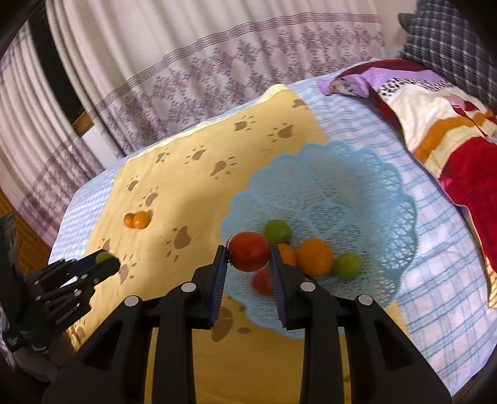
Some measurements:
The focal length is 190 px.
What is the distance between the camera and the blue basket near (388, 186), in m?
The camera is 0.156 m from the blue basket near (388, 186).

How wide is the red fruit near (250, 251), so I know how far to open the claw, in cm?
2.6 cm or so.

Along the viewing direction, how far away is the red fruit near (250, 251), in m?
Approximately 0.112 m.

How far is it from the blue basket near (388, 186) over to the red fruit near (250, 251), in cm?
15.6 cm

